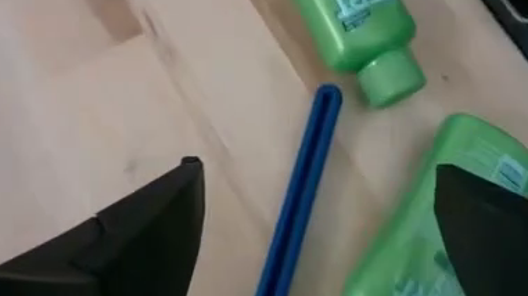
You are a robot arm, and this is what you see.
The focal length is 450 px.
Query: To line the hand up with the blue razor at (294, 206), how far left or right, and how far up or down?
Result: Roughly 0.2 inches left and 1.2 inches down.
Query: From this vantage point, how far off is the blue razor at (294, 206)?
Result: Roughly 6.3 inches from the viewpoint.
